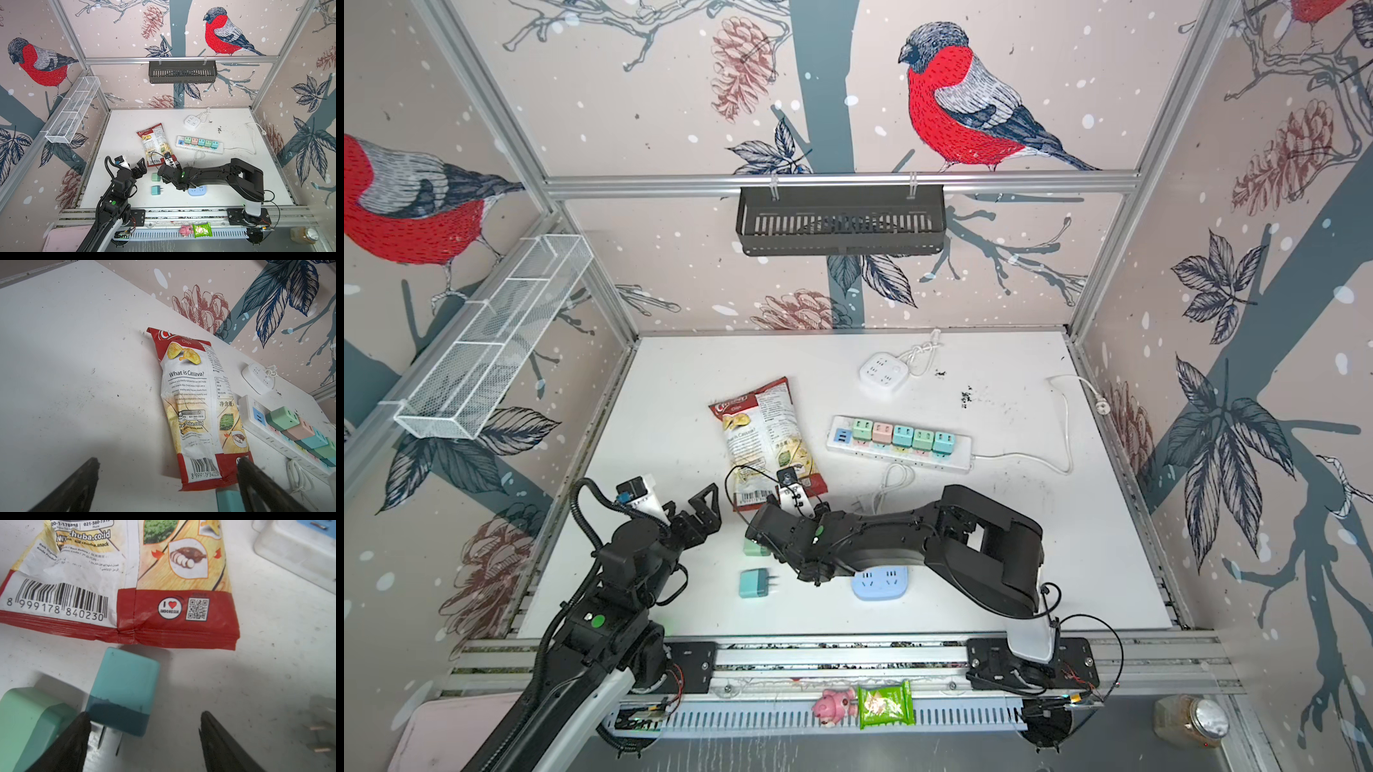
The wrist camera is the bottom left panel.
1. I'm wondering whether the teal cube-shaped plastic plug at (123, 685) is less wide than 2cm.
A) No
B) Yes
A
2. What's the range from the camera to the teal cube-shaped plastic plug at (123, 685)?
A) 5.0cm
B) 10.2cm
C) 20.7cm
D) 42.0cm
B
3. How far away from the viewer does the white worktop at (261, 661) sit?
A) 8.5cm
B) 12.7cm
C) 5.7cm
B
